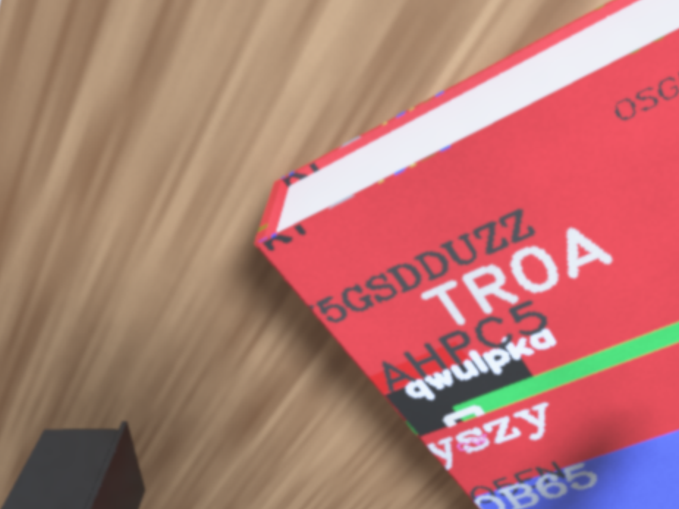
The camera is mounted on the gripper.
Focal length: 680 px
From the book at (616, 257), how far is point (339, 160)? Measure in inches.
2.1 inches
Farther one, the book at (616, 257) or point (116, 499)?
the book at (616, 257)
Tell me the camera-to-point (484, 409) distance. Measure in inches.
5.4 inches
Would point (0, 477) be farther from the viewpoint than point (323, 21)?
yes
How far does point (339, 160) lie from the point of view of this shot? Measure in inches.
5.2 inches
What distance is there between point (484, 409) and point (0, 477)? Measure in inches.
5.6 inches
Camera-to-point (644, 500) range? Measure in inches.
6.0 inches
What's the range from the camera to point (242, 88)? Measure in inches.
4.9 inches
